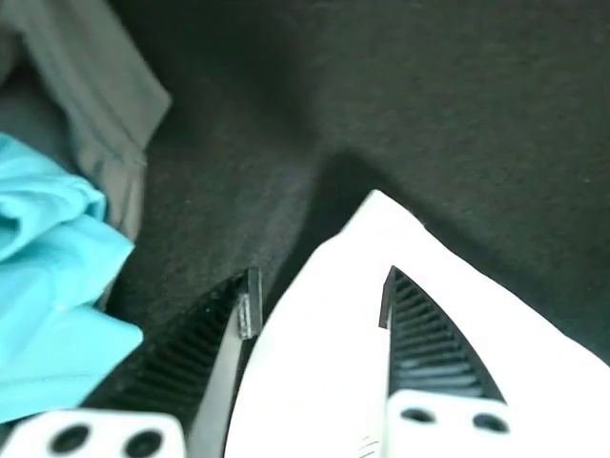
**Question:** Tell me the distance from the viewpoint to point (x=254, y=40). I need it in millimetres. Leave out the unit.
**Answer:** 176

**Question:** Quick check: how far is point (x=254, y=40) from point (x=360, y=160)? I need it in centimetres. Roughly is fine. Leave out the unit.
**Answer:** 7

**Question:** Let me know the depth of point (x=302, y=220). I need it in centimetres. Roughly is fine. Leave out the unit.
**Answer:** 18

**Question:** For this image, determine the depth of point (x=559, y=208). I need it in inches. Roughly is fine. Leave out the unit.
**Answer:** 7

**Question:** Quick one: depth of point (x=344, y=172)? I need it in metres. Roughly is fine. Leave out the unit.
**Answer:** 0.18

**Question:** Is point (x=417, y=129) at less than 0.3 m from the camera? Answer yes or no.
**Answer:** yes

